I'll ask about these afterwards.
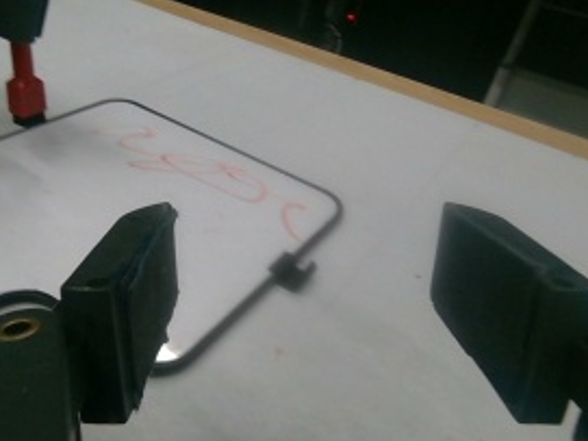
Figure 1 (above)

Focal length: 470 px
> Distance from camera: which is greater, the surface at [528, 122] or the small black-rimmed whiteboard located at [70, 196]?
the surface at [528, 122]
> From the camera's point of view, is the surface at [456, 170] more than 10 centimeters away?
yes
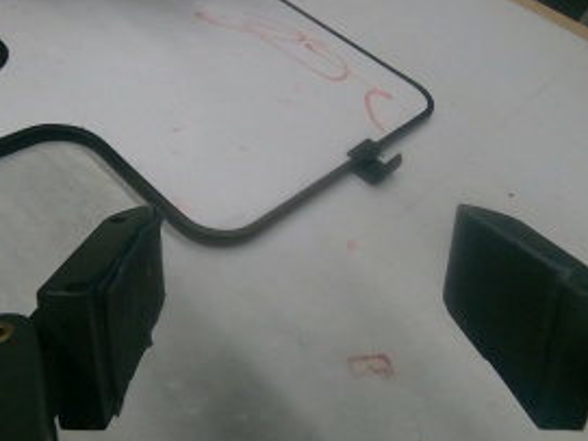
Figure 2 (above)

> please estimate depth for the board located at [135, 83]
19.8 centimeters
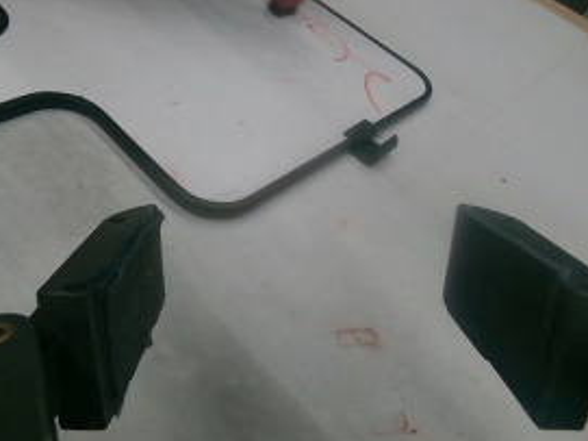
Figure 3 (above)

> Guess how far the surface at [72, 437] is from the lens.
10.9 centimeters
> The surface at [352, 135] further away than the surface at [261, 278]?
yes
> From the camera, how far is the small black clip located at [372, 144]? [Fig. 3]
20.2 centimeters
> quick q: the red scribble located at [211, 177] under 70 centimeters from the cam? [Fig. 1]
yes
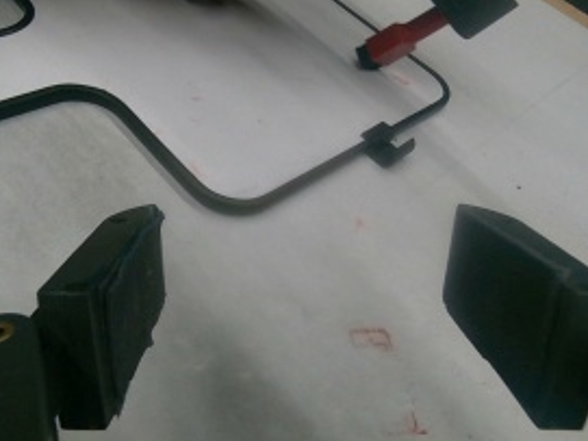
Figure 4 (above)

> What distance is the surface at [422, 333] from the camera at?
15.7 centimeters
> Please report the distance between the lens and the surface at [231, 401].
12.5 centimeters
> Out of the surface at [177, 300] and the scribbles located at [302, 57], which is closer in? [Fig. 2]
the surface at [177, 300]
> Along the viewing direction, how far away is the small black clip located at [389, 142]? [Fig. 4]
20.8 centimeters
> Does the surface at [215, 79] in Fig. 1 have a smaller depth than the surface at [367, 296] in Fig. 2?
no
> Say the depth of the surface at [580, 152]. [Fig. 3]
25.7 centimeters
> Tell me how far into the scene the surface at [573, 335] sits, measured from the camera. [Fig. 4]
7.2 centimeters
